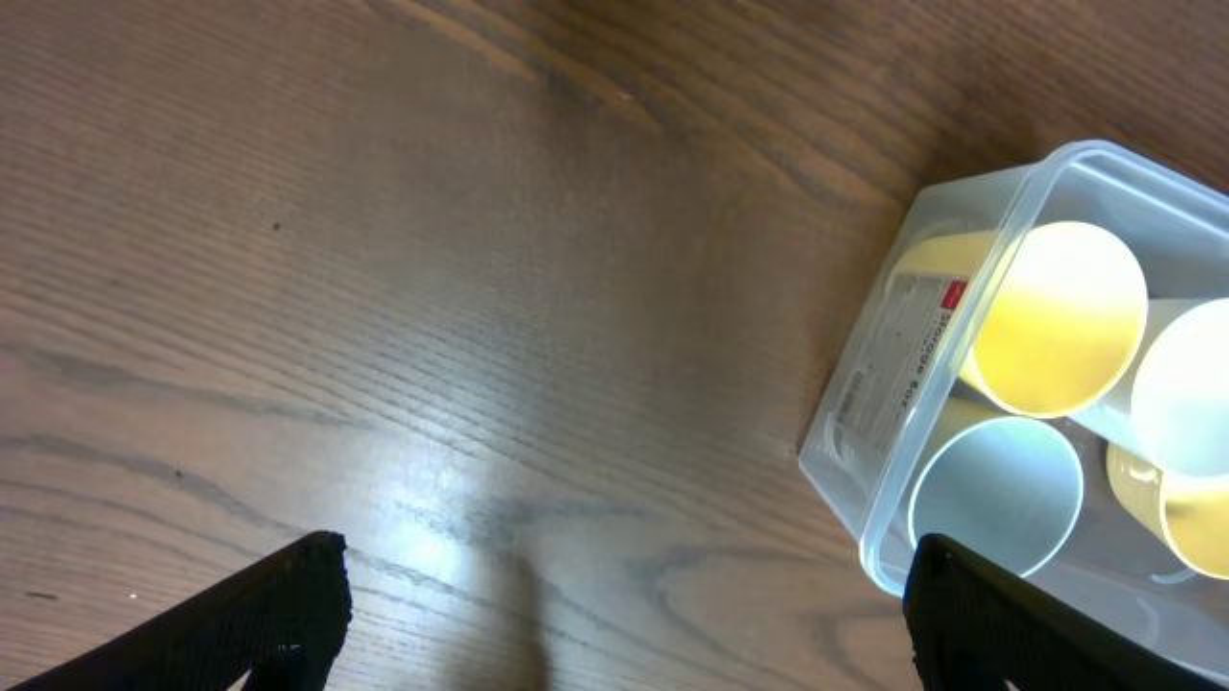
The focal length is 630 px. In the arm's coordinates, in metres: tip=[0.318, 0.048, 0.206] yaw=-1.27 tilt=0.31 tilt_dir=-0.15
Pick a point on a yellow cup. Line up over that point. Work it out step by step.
Yellow cup: at (1176, 501)
Where the gripper would land: (554, 339)
Offset right in the image ≈ 0.311 m
Offset up in the image ≈ -0.078 m
Image right, in the arm's axes = (cos(yaw), sin(yaw)) = (cos(-1.27), sin(-1.27)) = (0.296, -0.955)
Image up, in the arm's axes = (-sin(yaw), cos(yaw)) = (0.955, 0.296)
Move = offset right × image right + offset up × image up = 0.311 × (0.296, -0.955) + (-0.078) × (0.955, 0.296) = (0.018, -0.320) m
New position = tip + move = (0.318, 0.048) + (0.018, -0.320) = (0.336, -0.272) m
Distance to move = √(0.018² + (-0.320)²) = 0.321 m
Already lined up (within 0.02 m)? 0.321 ≥ 0.02, so no
